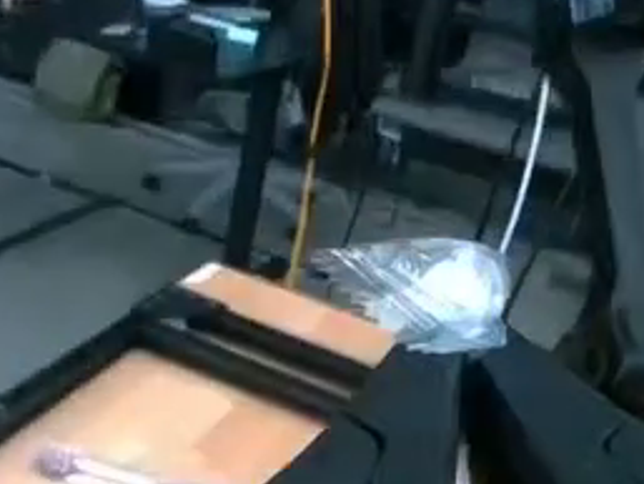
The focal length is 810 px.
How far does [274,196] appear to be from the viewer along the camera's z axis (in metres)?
2.971

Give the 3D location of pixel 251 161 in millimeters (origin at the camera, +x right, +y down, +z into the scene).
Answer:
(-188, -221, 2234)

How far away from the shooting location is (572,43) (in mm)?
601

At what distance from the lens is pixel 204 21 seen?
2.211m

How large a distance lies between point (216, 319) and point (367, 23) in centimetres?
212.7

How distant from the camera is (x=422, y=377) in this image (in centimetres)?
8.4

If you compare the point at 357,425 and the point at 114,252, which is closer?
the point at 357,425

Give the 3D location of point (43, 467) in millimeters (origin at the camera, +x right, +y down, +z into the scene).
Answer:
(-176, 143, 533)

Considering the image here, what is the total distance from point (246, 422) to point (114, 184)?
260.0 cm

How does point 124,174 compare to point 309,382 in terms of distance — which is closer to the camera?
point 309,382

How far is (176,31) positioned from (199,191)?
3.596ft

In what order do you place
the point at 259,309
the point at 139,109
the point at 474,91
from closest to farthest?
the point at 259,309, the point at 474,91, the point at 139,109

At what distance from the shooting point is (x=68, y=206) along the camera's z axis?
9.386ft

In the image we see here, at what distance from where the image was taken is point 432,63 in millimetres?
1039

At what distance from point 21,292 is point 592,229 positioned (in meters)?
2.033

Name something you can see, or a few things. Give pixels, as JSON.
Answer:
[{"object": "wrapped toothbrush", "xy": [422, 284]}]

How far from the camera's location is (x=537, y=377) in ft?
0.273

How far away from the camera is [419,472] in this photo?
0.064 meters
